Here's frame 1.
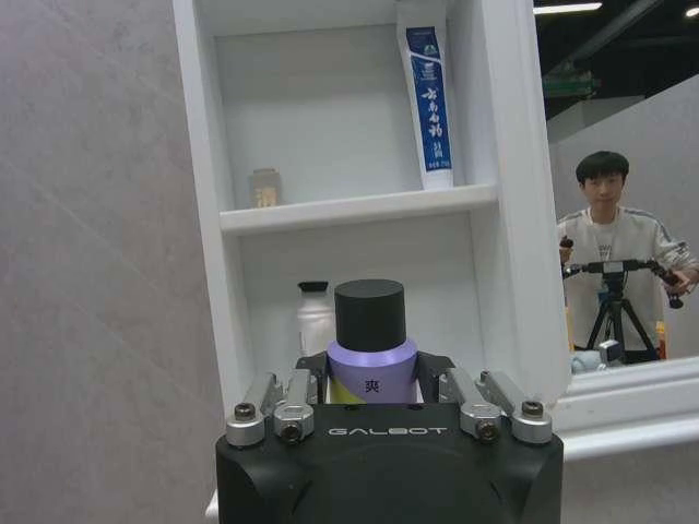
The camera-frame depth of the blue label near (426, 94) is 45.1 centimeters.
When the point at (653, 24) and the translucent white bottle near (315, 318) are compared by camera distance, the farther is the point at (653, 24).
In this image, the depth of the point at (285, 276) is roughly 49.4 centimeters.
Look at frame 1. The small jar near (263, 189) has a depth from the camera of 43.0 centimeters.
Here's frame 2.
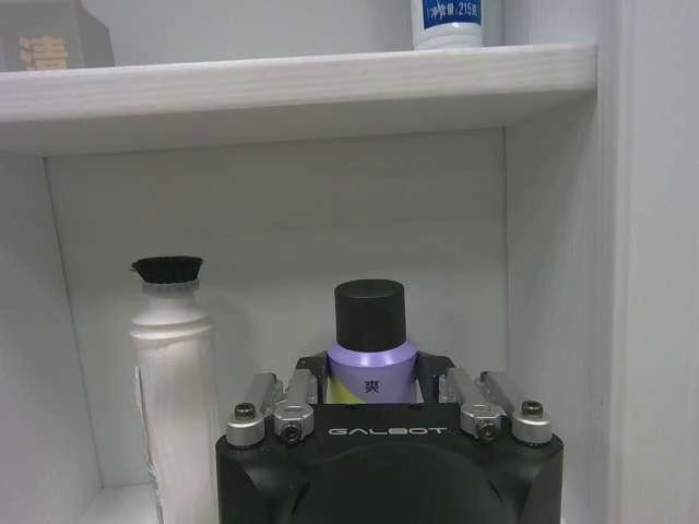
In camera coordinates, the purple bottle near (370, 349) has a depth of 20.7 centimeters.
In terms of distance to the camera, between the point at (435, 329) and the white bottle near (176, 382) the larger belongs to the point at (435, 329).
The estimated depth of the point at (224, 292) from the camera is 26.4 centimeters.
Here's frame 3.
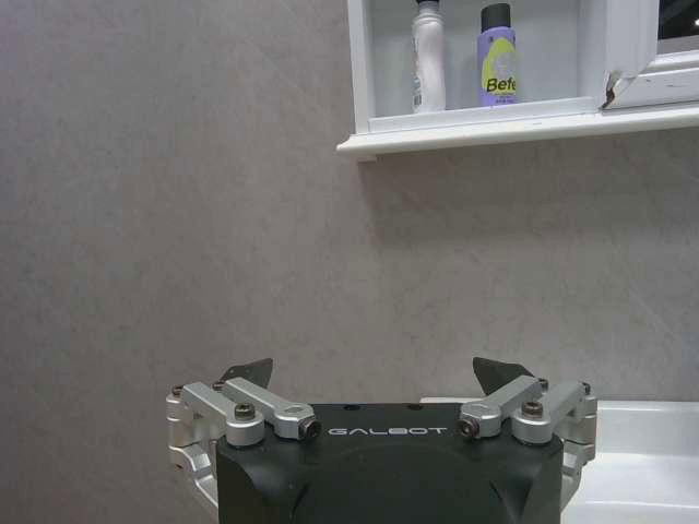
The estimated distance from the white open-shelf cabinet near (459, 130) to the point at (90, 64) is 61.4 centimeters.
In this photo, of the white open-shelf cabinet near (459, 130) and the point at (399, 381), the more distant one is the point at (399, 381).
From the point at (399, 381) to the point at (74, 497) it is 71.0 centimeters.
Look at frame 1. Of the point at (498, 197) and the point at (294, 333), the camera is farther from the point at (294, 333).
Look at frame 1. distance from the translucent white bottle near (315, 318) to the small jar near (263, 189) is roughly 13.8 centimeters
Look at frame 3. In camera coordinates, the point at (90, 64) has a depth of 70.0 centimeters.
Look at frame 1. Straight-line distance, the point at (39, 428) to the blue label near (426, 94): 56.8 centimeters.
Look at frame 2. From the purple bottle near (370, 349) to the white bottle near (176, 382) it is 9.3 centimeters.
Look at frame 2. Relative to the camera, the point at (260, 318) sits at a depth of 26.8 centimeters.
